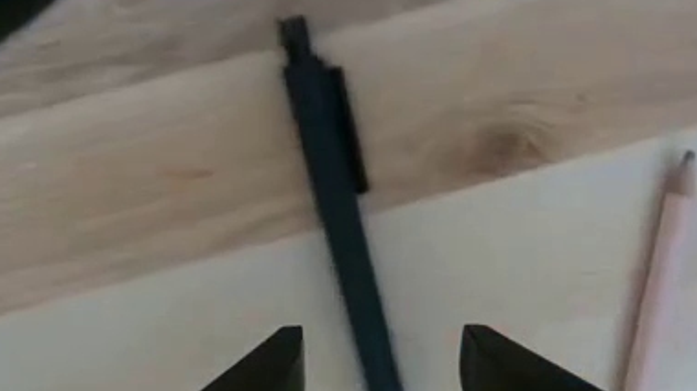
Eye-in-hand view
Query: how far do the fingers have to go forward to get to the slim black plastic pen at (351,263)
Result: 0.042 m more.
